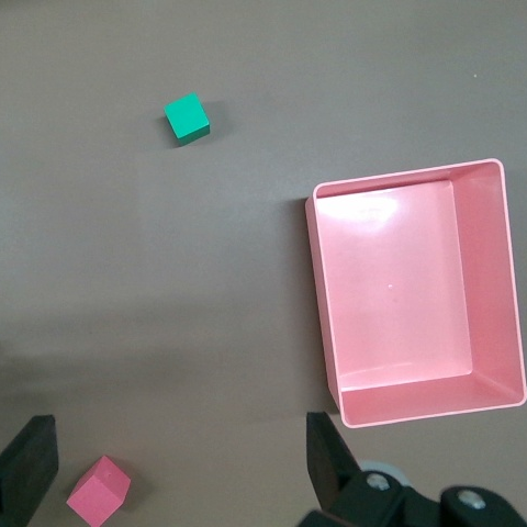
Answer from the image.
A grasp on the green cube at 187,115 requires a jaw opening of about 4.8 cm.
